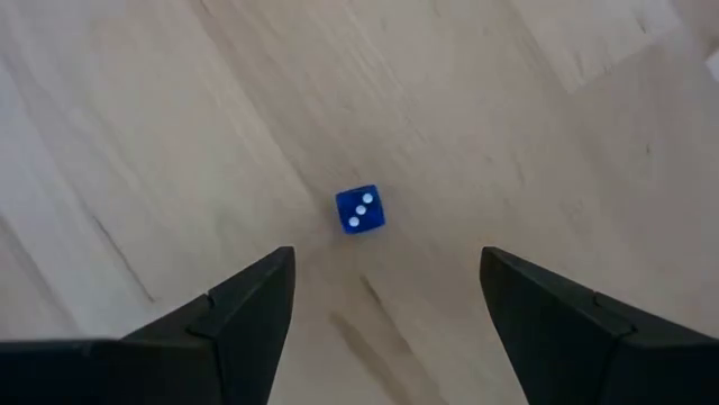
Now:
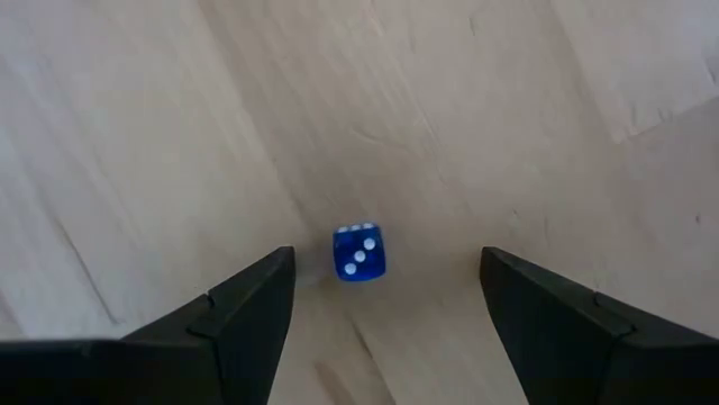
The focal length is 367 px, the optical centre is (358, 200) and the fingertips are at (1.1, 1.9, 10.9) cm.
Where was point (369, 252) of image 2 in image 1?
[368, 206]
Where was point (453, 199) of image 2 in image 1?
[435, 155]
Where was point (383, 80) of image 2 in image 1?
[363, 60]
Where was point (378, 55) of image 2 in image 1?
[356, 39]
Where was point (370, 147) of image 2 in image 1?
[358, 120]
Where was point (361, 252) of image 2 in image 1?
[361, 206]
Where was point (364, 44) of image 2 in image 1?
[343, 31]
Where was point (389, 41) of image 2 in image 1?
[363, 24]
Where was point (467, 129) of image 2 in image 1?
[439, 93]
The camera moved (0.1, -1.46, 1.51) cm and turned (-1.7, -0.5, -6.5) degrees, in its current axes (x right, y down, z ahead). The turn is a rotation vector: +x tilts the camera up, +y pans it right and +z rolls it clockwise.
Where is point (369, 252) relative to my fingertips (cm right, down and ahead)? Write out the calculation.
Match in image 1: (368, 206)
Lens distortion: small
Corrected for the turn = (368, 206) rotated by (1.7, 0.5, 6.5) degrees = (371, 196)
Disparity in y = 196 - 252 = -56 px
Pixels from centre = 196 - 200 = -4 px
Depth = (focal length × move down - pixels from centre × move ahead) / disparity = (367 × (-1.46) - (-4) × 1.51) / (-56) = (-535.82 - (-6.04)) / (-56) = -529.78 / (-56) = 9.5 cm
Right of the camera = (x - centre x) × depth / focal length = (369 - 358) × 9.5 / 367 = 0.3 cm
Down from the camera = (y - centre y) × depth / focal length = (252 - 200) × 9.5 / 367 = 1.3 cm
From the fingertips = (right, down, depth) - fingertips = (0.3, 1.3, 9.5) - (1.1, 1.9, 10.9) = (-0.8, -0.6, -1.4) cm
Between the fingers? yes
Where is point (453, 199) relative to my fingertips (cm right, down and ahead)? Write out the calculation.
Match in image 1: (435, 155)
Lens distortion: small
Corrected for the turn = (435, 155) rotated by (1.7, 0.5, 6.5) degrees = (444, 153)
Disparity in y = 153 - 199 = -46 px
Pixels from centre = 153 - 200 = -47 px
Depth = (focal length × move down - pixels from centre × move ahead) / disparity = (367 × (-1.46) - (-47) × 1.51) / (-46) = (-535.82 - (-70.97)) / (-46) = -464.85 / (-46) = 10.1 cm
Right of the camera = (x - centre x) × depth / focal length = (453 - 358) × 10.1 / 367 = 2.6 cm
Down from the camera = (y - centre y) × depth / focal length = (199 - 200) × 10.1 / 367 = 0.0 cm
From the fingertips = (right, down, depth) - fingertips = (2.6, 0.0, 10.1) - (1.1, 1.9, 10.9) = (1.5, -1.9, -0.8) cm
Between the fingers? no
